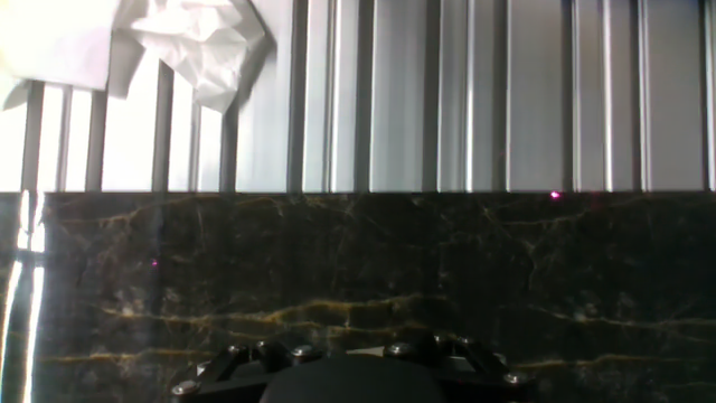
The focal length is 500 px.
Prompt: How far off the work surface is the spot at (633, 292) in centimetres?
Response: 0.0

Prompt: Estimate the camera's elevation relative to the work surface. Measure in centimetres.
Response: 29.7

